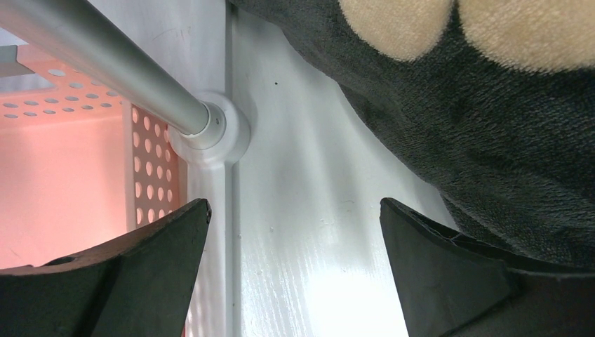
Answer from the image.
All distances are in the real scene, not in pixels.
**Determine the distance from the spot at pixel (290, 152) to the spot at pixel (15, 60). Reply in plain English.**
The actual distance between the spot at pixel (290, 152) and the spot at pixel (15, 60) is close to 7.1 inches.

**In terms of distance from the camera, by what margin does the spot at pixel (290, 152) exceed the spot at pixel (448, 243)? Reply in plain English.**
Along the optical axis, the spot at pixel (290, 152) lies beyond the spot at pixel (448, 243) by 6.3 inches.

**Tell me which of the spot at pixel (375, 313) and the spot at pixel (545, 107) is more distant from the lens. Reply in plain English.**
Between the spot at pixel (375, 313) and the spot at pixel (545, 107), the more distant from the lens is the spot at pixel (375, 313).

